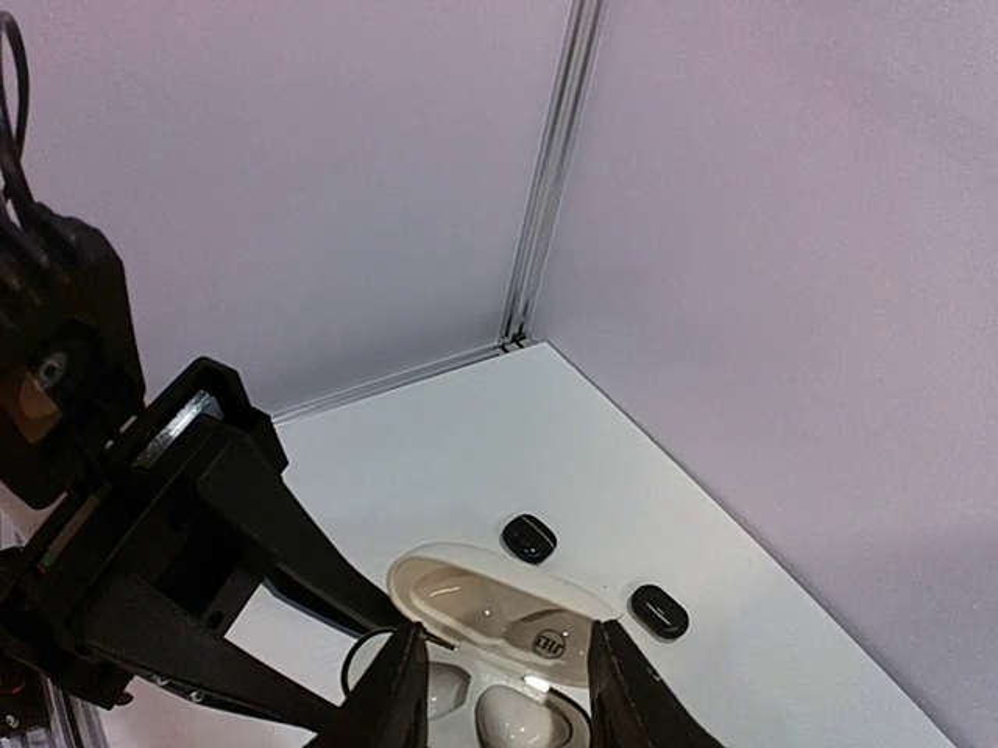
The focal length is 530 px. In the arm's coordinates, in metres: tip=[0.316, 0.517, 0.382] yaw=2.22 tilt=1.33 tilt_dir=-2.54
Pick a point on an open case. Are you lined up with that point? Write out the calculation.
Open case: at (499, 600)
Where the gripper would land if lowered straight down: (492, 679)
Gap right in the image: about 0.001 m
Gap up in the image: about 0.016 m
Image right, in the arm's axes = (cos(yaw), sin(yaw)) = (cos(2.22), sin(2.22)) = (-0.605, 0.797)
Image up, in the arm's axes = (-sin(yaw), cos(yaw)) = (-0.797, -0.605)
Move = gap right * image right + gap up * image up = 0.001 * (-0.605, 0.797) + 0.016 * (-0.797, -0.605) = (-0.013, -0.009) m
Target = tip + move = (0.316, 0.517) + (-0.013, -0.009) = (0.303, 0.508) m
Length of the move = sqrt((-0.013)^2 + (-0.009)^2) = 0.016 m
Lined up (within 0.02 m)? 0.016 < 0.02, so yes
